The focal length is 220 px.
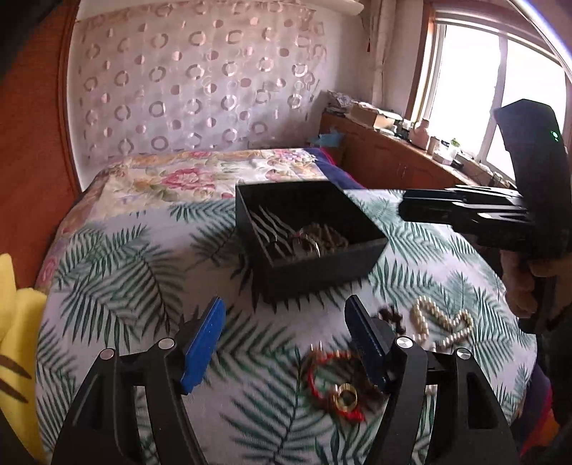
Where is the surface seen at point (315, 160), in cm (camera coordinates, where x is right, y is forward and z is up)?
(18.8, 131.5, 52.7)

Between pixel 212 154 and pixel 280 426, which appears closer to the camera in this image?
pixel 280 426

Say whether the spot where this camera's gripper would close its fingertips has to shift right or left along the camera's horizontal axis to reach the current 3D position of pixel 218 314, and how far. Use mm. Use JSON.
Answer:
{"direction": "left", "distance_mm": 34}

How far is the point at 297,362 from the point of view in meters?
0.158

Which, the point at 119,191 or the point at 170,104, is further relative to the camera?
the point at 170,104

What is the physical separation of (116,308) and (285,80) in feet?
6.953

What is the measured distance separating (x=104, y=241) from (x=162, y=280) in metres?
0.123

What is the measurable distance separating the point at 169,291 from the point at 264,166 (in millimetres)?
1072

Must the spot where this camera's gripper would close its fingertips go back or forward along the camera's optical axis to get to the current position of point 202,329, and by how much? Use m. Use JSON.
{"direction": "back", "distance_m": 0.046}

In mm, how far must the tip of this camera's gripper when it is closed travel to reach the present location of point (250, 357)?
67

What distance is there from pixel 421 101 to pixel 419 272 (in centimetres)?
202.9

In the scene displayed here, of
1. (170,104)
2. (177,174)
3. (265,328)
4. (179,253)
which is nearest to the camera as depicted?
(265,328)

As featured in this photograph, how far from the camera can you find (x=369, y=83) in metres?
1.612

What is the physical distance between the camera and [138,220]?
25.8 centimetres

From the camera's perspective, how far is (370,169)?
5.241 feet

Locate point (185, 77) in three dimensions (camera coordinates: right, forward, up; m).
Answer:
(-0.823, 1.284, 1.366)

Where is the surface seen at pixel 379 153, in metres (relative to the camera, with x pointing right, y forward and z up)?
(0.719, 1.480, 0.686)

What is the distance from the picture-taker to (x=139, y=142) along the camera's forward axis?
146.5 cm

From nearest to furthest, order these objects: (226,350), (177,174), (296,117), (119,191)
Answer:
(226,350)
(119,191)
(177,174)
(296,117)

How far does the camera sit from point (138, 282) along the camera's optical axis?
0.616ft

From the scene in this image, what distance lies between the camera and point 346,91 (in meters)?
1.860

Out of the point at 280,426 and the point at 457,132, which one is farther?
the point at 457,132

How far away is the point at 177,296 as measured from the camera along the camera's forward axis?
18.6 centimetres

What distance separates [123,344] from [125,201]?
2.712 ft

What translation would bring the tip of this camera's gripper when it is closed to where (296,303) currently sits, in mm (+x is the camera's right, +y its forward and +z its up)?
(10, 72, -21)

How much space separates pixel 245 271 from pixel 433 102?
2153mm

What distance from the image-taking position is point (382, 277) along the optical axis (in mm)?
241
